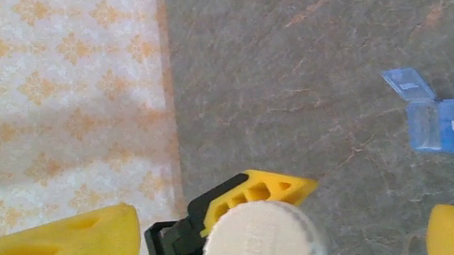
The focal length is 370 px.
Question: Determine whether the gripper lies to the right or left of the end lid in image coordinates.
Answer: left

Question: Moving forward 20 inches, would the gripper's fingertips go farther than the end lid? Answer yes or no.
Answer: Yes.

